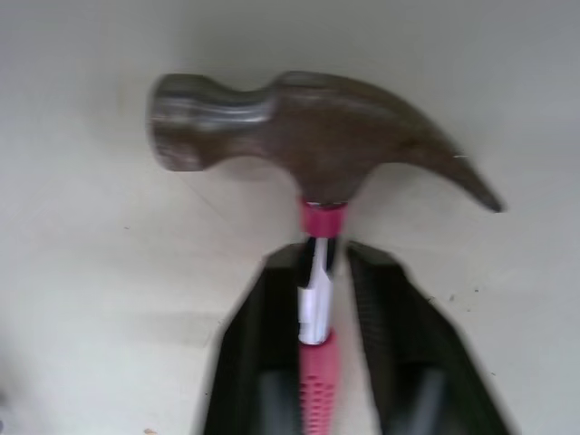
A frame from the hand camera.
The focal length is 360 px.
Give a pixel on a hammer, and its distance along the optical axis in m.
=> (308, 136), 0.07 metres
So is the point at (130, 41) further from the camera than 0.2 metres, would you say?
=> no
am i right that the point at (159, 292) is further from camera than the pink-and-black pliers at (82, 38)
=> No pink-and-black pliers in view, so I can't say.
